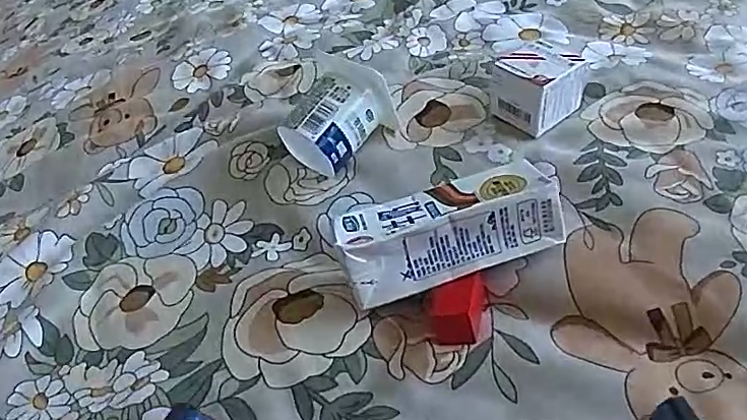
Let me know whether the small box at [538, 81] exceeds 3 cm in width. Yes
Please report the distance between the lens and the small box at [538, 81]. 40.5 cm
